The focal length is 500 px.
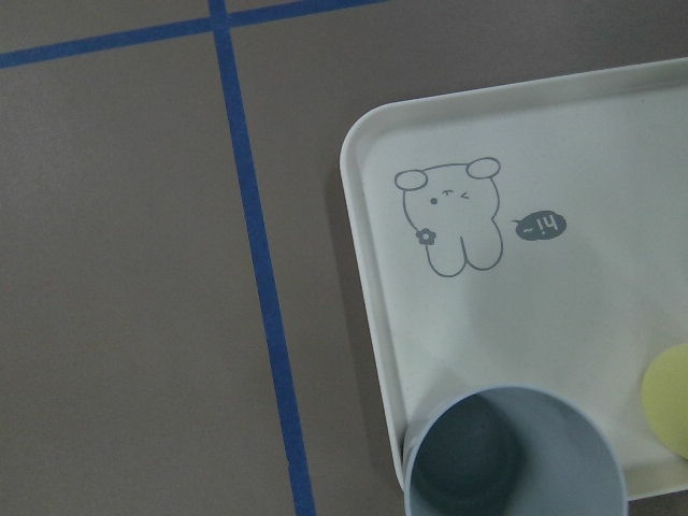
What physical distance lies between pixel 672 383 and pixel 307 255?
0.199m

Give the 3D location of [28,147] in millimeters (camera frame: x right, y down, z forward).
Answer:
(-179, -64, 282)

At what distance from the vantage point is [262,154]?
0.283 metres

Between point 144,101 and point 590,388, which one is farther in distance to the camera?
point 144,101

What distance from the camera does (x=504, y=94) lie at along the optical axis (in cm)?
28.3

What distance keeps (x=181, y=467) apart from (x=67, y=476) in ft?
0.189

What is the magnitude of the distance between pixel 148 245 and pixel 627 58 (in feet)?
0.976

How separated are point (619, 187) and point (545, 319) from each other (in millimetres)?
87

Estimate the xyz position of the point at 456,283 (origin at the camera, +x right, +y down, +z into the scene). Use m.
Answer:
(0.060, 0.012, 0.269)

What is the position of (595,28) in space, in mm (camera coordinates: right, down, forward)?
(150, -140, 299)

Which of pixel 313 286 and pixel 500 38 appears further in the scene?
pixel 500 38

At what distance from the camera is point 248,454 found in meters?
0.255

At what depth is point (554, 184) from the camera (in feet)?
0.918

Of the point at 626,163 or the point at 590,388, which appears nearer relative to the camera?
the point at 590,388

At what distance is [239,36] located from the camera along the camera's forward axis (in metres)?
0.295

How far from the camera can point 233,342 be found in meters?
0.265

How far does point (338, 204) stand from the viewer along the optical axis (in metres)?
0.278

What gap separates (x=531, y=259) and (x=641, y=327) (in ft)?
0.221

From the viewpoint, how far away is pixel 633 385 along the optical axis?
0.261m

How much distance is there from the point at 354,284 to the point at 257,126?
106mm

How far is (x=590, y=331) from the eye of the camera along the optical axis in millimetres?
266
